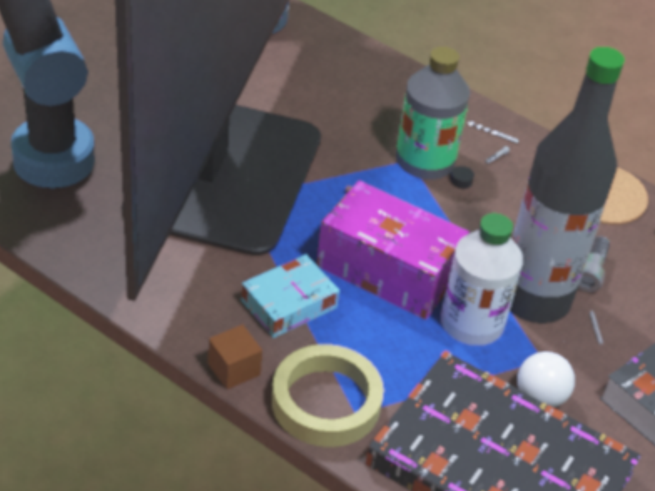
- Tell me how far into the scene the box at (390, 249) sits, measured from the camera.
- The depth is 124 centimetres.
- How far is the point at (528, 239) from me, looking through this camera?
- Around 122 centimetres.
- Find the depth of the monitor at (198, 67).
- About 116 centimetres from the camera.
- Checking: how far is the book at (503, 463) from my camera right now?
- Around 112 centimetres.
- 70 centimetres — is the bottle at (567, 196) closer than that to the camera?
- no
- Distance of the book at (503, 463) relative to the monitor at (198, 67)?
- Looks like 45 centimetres.
- What's the z-distance of the point at (42, 167) from the camera?
- Maybe 133 centimetres.
